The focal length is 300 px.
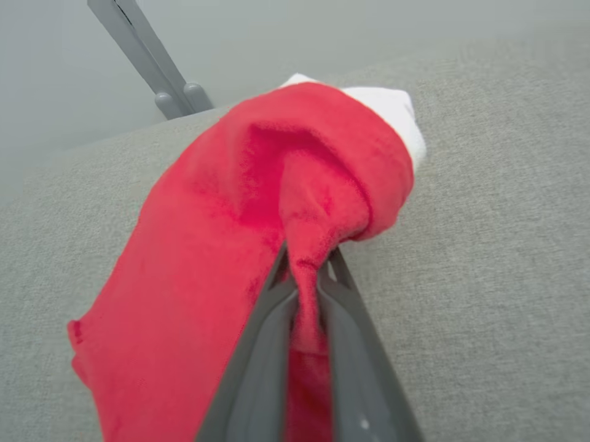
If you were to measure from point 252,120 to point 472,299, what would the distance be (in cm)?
13.9

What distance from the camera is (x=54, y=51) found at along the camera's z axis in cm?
54.3

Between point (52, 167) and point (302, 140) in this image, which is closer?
point (302, 140)

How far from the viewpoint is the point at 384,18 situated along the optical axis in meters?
0.529

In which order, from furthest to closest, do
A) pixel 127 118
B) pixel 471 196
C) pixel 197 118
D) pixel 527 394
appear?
1. pixel 127 118
2. pixel 197 118
3. pixel 471 196
4. pixel 527 394

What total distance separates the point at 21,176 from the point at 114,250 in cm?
23.5

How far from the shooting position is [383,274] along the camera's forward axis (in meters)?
0.172

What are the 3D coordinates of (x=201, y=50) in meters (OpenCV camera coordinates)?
(-0.174, -0.320, 0.563)

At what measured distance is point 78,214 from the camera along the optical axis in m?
0.269

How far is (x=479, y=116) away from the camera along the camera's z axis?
218 mm

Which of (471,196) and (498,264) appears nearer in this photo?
(498,264)

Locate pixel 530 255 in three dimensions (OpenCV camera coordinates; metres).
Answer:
(0.125, 0.019, 0.158)

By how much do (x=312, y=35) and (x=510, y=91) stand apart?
0.423 metres

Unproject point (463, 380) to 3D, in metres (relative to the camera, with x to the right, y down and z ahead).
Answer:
(0.078, 0.074, 0.137)

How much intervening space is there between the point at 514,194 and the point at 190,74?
610 mm

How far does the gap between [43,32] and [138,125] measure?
0.228 m

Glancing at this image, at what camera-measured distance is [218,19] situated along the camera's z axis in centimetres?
51.9

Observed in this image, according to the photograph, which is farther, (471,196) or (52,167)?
(52,167)

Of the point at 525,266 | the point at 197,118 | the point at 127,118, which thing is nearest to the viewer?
the point at 525,266

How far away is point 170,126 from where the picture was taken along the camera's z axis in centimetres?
32.7

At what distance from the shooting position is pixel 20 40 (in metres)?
0.521

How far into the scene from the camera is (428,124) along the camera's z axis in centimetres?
22.5

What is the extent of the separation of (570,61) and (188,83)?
23.81 inches
